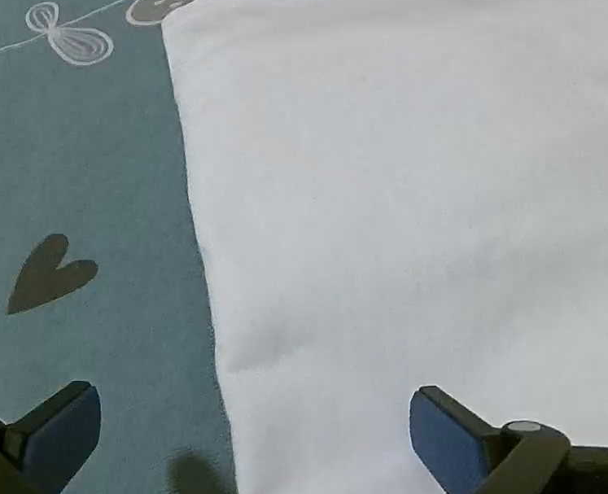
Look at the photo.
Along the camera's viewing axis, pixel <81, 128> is 0.283 m out.
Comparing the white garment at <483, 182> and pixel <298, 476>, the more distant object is the white garment at <483, 182>.
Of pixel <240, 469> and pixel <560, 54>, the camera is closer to pixel <240, 469>.
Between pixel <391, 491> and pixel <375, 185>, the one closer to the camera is pixel <391, 491>.
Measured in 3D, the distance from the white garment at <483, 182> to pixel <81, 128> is 0.192 m.
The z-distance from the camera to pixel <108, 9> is 0.357 m.
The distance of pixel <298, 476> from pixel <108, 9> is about 0.320 m.
